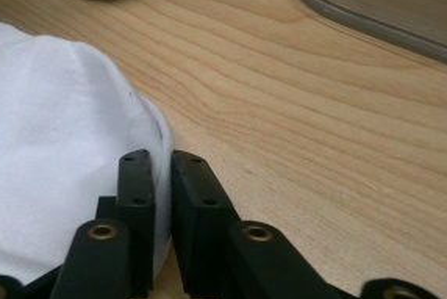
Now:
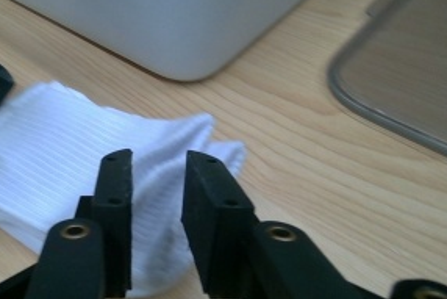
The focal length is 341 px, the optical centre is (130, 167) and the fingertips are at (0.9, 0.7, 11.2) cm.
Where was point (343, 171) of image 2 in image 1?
[308, 91]
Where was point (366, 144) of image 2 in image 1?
[339, 55]
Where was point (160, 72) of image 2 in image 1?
out of view
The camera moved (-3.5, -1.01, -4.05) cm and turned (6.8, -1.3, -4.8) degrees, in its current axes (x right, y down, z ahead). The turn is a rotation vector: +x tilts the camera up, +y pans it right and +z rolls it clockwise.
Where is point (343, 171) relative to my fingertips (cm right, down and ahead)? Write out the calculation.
In image 1: (308, 91)
Lens distortion: small
Corrected for the turn = (308, 91) rotated by (-6.8, 1.3, 4.8) degrees = (319, 147)
Parallax in x = 319 - 343 = -24 px
Pixels from centre = 319 - 130 = 189 px
Depth = (focal length * move right - pixels from centre * move ahead) / parallax = (341 * (-3.5) - 189 * (-4.05)) / (-24) = (-1193.5 - (-765.45)) / (-24) = -428.05 / (-24) = 17.8 cm
Right of the camera = (x - centre x) * depth / focal length = (343 - 130) * 17.8 / 341 = 11.1 cm
Down from the camera = (y - centre y) * depth / focal length = (171 - 167) * 17.8 / 341 = 0.2 cm
Offset = (right, down, depth) - fingertips = (11.1, 0.2, 17.8) - (0.9, 0.7, 11.2) = (10.2, -0.5, 6.6) cm
If I closed now, would that point be between the fingertips? no
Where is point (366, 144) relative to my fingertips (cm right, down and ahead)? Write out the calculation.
In image 1: (339, 55)
Lens distortion: small
Corrected for the turn = (339, 55) rotated by (-6.8, 1.3, 4.8) degrees = (351, 115)
Parallax in y = 115 - 144 = -29 px
Pixels from centre = 115 - 167 = -52 px
Depth = (focal length * move down - pixels from centre * move ahead) / parallax = (341 * (-1.01) - (-52) * (-4.05)) / (-29) = (-344.41 - 210.6) / (-29) = -555.01 / (-29) = 19.1 cm
Right of the camera: about 13.4 cm
Down from the camera: about -1.3 cm
Offset = (right, down, depth) - fingertips = (13.4, -1.3, 19.1) - (0.9, 0.7, 11.2) = (12.5, -2.0, 7.9) cm
If I closed now, would that point be between the fingertips? no
